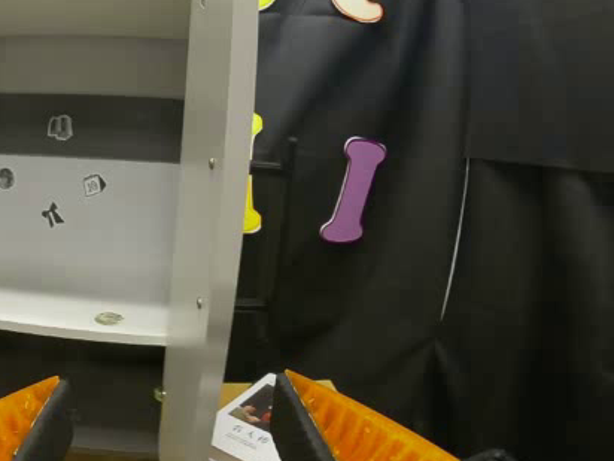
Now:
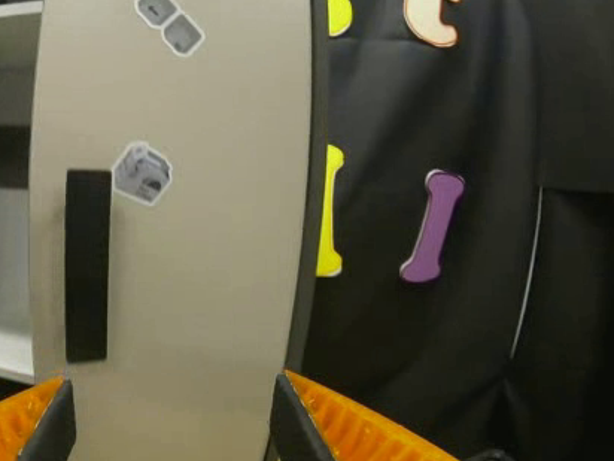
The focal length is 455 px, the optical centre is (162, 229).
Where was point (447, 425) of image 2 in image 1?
[382, 382]
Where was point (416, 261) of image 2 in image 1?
[337, 222]
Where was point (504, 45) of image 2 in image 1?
[433, 23]
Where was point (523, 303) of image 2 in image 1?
[450, 265]
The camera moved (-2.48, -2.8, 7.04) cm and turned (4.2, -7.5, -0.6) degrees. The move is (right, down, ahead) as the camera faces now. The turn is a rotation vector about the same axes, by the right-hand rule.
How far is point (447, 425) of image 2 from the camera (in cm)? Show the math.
Same point in image 1: (382, 382)
Lens distortion: too large to triangulate
Depth by eye ≈ 99.1 cm
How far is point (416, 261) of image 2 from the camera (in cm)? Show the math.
Same point in image 1: (337, 222)
Lens distortion: too large to triangulate
Depth by eye ≈ 93.4 cm
